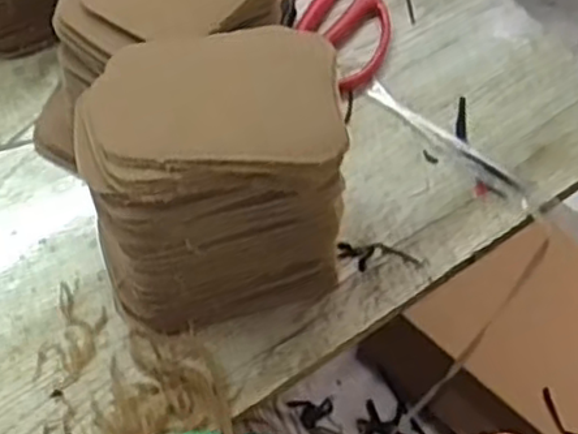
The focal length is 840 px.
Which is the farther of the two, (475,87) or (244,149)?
(475,87)

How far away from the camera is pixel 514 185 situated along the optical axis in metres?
0.540

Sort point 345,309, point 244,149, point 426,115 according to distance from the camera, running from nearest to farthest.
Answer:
point 244,149
point 345,309
point 426,115

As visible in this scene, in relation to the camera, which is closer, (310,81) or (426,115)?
(310,81)

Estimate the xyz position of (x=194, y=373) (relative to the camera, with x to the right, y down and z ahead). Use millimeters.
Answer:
(-51, 84, 456)

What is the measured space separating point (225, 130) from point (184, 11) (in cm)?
10.2

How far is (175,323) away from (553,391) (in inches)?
23.42

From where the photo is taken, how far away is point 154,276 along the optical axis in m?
0.435

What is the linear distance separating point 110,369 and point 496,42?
14.22 inches

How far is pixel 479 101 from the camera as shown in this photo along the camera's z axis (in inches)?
23.06

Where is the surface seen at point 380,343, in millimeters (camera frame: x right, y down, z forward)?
(107, 148, 1015)

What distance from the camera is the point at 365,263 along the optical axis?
506 mm

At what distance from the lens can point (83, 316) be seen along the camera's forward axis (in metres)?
0.472

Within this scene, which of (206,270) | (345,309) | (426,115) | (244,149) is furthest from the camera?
(426,115)

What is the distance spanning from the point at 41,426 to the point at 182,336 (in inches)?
3.46

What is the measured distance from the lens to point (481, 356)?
36.80 inches

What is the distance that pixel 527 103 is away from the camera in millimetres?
587

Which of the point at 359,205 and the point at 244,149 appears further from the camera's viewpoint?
the point at 359,205

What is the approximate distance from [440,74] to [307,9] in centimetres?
10.7

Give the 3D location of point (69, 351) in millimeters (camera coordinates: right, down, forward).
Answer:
(-121, 74, 460)

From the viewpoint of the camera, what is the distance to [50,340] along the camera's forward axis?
46.2 cm

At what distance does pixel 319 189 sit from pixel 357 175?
0.124 meters

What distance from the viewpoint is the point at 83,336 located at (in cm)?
46.5
